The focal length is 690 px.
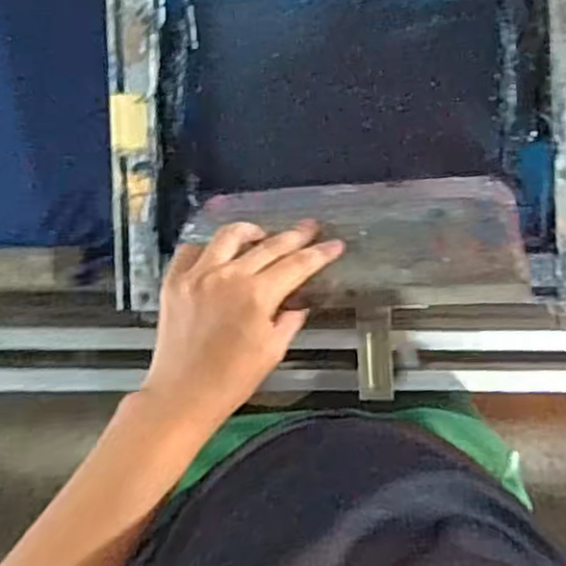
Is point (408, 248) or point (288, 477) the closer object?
point (288, 477)

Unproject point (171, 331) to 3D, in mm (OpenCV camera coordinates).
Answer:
(-71, 28, 468)

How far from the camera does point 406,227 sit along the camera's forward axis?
0.512 metres

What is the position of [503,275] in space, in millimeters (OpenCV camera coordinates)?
(149, -7, 466)

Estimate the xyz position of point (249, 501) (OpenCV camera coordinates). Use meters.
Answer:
(-0.016, 0.112, 0.399)

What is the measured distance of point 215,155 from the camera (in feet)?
1.952

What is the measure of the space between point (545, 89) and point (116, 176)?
1.181ft

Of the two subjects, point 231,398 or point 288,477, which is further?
point 231,398

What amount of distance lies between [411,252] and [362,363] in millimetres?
113

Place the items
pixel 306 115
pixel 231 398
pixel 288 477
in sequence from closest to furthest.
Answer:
pixel 288 477, pixel 231 398, pixel 306 115

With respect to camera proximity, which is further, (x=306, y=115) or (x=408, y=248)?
(x=306, y=115)

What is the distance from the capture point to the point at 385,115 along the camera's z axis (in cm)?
56.3

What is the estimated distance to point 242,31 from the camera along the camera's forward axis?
570 mm

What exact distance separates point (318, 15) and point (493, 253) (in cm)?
24.6

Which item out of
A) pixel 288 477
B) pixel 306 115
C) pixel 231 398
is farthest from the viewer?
pixel 306 115

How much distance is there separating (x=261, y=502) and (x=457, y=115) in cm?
33.1

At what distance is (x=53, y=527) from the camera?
42.1 centimetres

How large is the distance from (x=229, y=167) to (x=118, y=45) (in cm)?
14.0

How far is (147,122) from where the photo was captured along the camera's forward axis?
0.582 meters

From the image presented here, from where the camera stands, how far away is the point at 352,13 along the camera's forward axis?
0.546 metres

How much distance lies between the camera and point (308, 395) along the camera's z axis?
59.1 centimetres

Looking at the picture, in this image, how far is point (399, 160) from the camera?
0.568m

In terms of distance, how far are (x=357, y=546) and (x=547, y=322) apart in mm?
305
